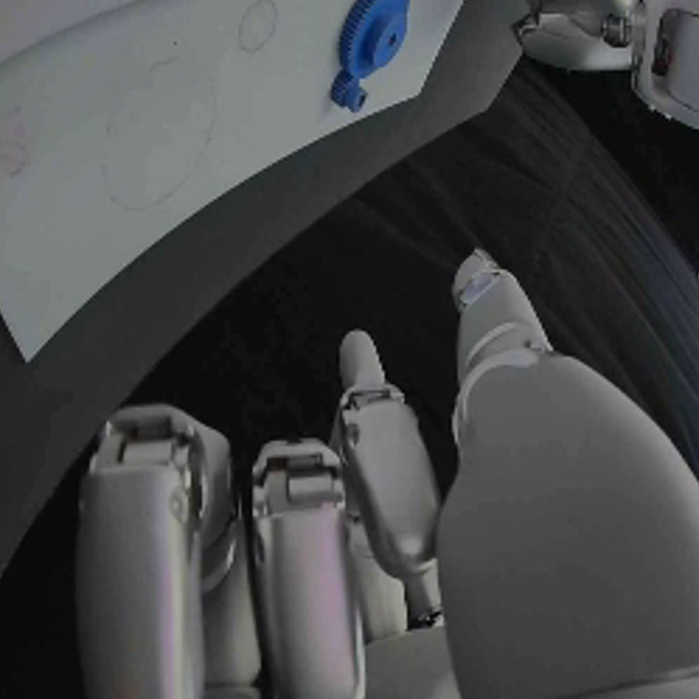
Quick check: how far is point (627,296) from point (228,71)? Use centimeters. 168.1 centimetres
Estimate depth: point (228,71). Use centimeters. 17.2 centimetres
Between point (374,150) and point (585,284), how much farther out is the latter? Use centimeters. 77.7 centimetres
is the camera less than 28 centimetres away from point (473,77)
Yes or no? No
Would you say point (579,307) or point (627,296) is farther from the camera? Point (627,296)
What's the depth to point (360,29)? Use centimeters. 21.2 centimetres
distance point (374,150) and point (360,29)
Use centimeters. 20.7 centimetres
